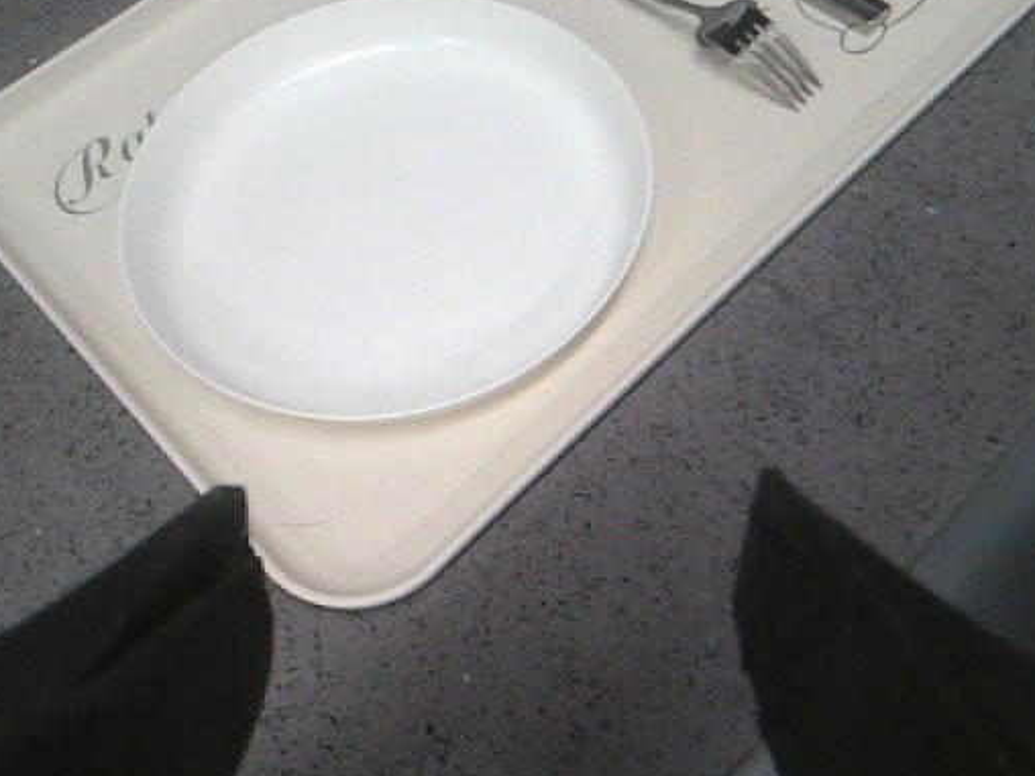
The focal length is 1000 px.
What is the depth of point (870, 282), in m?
0.330
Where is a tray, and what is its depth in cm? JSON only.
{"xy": [361, 508], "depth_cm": 30.5}
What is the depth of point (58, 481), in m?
0.322
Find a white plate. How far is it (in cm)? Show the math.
Position in the image: (379, 212)
Opposite edges: (123, 205), (648, 205)
Apparent size = 648 − 123 = 525 px
Real size ≈ 18.6 cm
Depth = focal length × real size ÷ apparent size = 1000 × 18.6 ÷ 525 = 35.4 cm
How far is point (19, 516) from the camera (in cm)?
31.7
